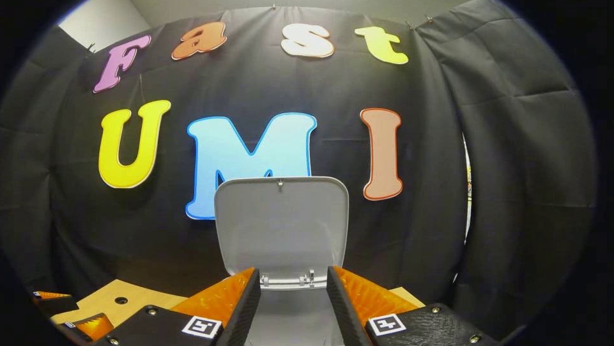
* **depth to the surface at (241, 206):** 27 cm
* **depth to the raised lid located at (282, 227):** 27 cm
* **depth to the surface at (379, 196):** 57 cm
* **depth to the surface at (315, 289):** 29 cm
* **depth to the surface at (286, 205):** 27 cm
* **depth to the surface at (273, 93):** 54 cm
